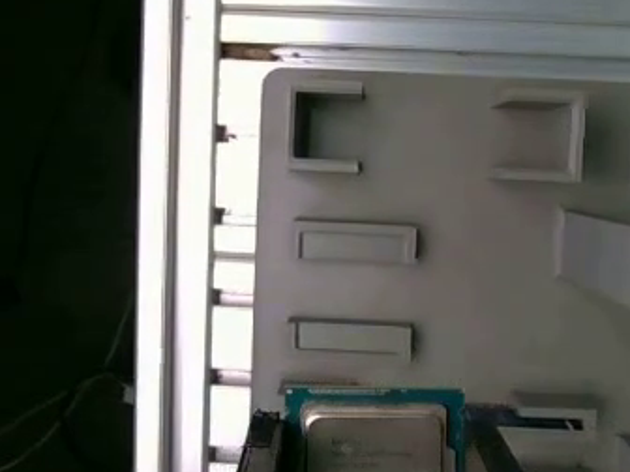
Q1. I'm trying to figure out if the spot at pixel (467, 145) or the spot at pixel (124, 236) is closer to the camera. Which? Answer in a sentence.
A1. Between the spot at pixel (467, 145) and the spot at pixel (124, 236), the lens is nearest to the spot at pixel (467, 145).

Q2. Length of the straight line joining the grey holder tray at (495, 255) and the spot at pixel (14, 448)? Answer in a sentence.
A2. The grey holder tray at (495, 255) and the spot at pixel (14, 448) are 116.0 cm apart.

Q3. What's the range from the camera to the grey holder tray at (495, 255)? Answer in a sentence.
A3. The camera depth at the grey holder tray at (495, 255) is 35.0 cm.

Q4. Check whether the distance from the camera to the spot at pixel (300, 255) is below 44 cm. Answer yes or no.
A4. yes

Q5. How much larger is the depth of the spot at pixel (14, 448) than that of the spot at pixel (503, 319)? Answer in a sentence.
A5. Relative to the spot at pixel (503, 319), the spot at pixel (14, 448) is further back by 92.8 cm.

